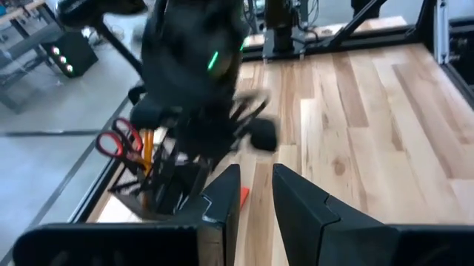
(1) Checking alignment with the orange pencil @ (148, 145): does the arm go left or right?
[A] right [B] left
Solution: [B] left
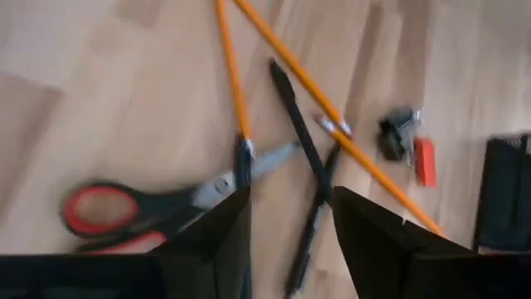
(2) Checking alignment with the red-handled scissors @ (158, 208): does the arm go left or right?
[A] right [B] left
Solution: [B] left
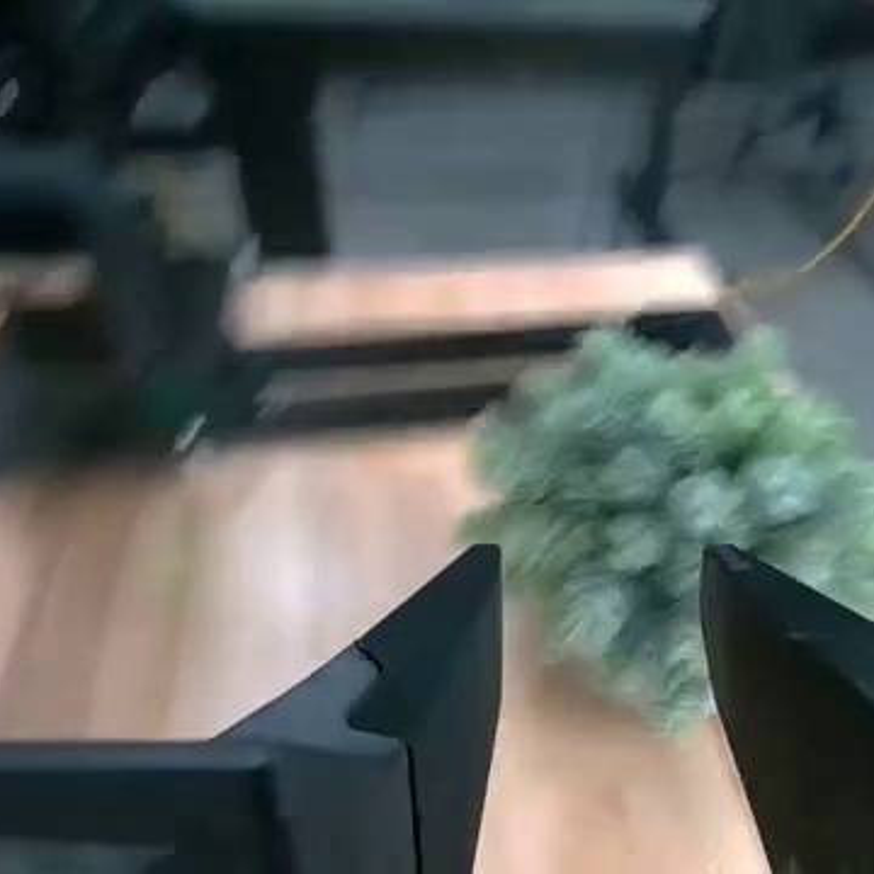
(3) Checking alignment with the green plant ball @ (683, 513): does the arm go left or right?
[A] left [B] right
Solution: [B] right
